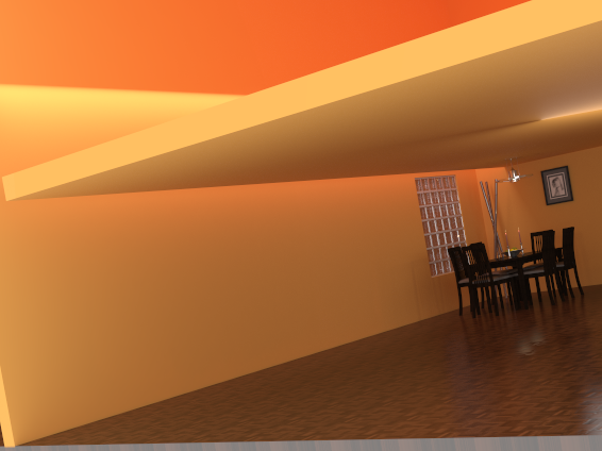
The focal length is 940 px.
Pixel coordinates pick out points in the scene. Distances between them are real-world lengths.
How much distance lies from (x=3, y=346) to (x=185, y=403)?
1.51 metres

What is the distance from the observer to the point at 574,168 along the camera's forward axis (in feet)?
40.3

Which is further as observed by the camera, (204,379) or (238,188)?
(238,188)

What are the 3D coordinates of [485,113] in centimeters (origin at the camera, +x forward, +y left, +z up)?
(641, -122, 74)

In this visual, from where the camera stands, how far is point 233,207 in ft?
29.4

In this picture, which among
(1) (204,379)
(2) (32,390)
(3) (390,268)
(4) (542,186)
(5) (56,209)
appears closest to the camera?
(2) (32,390)

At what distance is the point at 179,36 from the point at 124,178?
2778mm

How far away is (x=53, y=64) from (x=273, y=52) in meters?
2.93

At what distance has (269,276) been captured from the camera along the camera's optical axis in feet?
30.2

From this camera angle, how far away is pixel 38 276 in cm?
704

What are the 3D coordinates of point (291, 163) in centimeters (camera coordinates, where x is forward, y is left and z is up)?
(736, 7, 48)

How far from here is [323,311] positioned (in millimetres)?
9831

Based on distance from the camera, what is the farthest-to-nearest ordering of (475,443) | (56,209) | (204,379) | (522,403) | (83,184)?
(204,379)
(56,209)
(83,184)
(522,403)
(475,443)

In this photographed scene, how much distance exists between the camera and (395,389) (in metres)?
6.29

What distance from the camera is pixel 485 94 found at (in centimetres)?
550

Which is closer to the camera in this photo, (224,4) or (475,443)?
(475,443)

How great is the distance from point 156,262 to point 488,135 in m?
2.99

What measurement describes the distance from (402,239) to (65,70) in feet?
16.5

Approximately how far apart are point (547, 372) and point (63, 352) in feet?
11.7

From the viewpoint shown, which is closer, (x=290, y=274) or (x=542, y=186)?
(x=290, y=274)

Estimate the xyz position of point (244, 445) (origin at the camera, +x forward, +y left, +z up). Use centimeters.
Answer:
(530, 32, -125)

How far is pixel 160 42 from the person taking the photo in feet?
28.0

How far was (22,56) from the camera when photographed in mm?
7280
